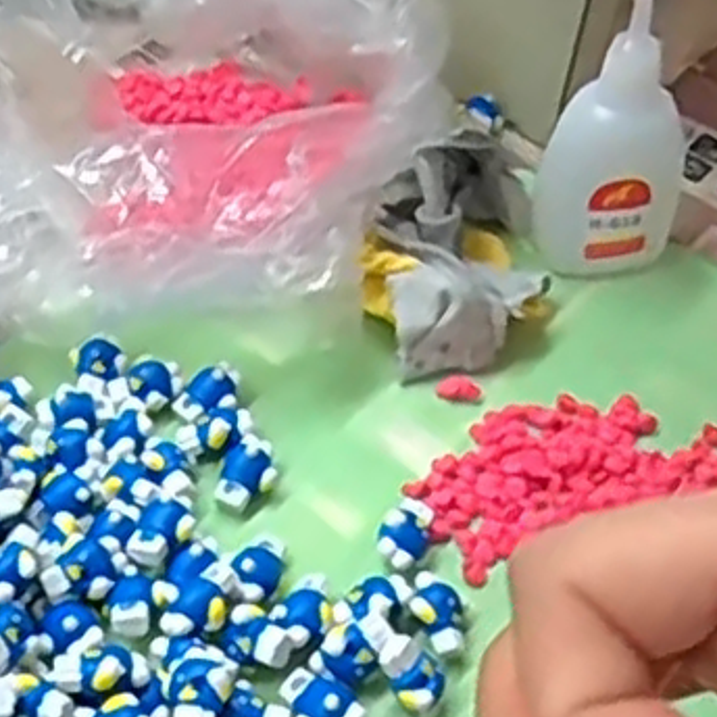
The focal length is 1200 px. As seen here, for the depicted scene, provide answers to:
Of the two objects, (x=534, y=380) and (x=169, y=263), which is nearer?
(x=169, y=263)

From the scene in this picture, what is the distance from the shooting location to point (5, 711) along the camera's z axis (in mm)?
260

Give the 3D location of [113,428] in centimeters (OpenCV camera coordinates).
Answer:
(-7.0, 2.0, 33.5)

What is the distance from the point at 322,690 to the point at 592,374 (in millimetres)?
141

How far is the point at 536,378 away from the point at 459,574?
0.076 m

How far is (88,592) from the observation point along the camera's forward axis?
0.982 feet

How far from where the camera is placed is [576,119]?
0.374 m

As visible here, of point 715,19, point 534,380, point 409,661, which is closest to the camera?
point 409,661

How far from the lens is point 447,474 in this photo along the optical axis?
343 mm

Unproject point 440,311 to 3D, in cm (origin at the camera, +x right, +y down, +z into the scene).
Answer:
(2.4, -1.4, 36.0)

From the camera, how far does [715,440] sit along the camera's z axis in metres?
0.356

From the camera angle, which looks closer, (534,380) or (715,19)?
(534,380)

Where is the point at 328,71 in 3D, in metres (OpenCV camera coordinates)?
(-0.011, -0.103, 0.432)

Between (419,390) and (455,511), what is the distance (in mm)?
45

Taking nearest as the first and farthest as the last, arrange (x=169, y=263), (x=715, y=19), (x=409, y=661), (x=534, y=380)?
(x=409, y=661) < (x=169, y=263) < (x=534, y=380) < (x=715, y=19)

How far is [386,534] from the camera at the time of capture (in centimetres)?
31.9

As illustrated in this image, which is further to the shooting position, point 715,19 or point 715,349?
point 715,19

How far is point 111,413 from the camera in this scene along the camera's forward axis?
1.134ft

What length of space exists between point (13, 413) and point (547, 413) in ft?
0.510

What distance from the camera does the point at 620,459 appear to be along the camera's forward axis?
0.344 meters

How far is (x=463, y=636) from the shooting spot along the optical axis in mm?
306

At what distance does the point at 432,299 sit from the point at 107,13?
0.634 ft

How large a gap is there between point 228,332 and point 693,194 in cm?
17.6
